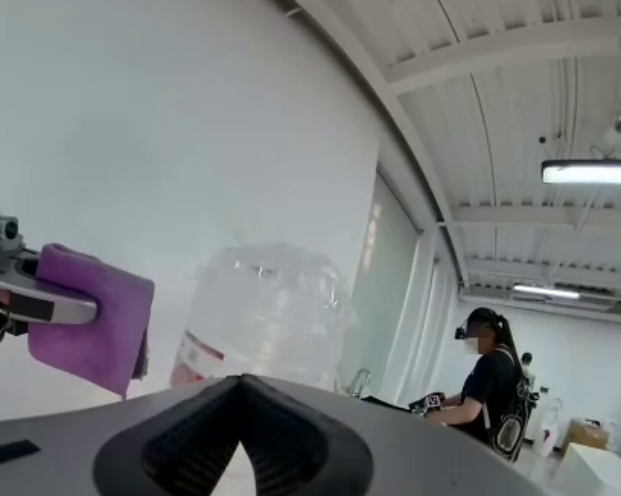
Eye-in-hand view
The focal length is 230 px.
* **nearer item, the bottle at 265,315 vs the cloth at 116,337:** the cloth
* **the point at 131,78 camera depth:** 47 cm
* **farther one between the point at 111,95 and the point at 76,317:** the point at 111,95
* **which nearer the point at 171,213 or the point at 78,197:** the point at 78,197
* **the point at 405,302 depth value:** 249 cm
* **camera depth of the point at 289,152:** 96 cm
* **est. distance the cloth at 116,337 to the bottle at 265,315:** 18 cm
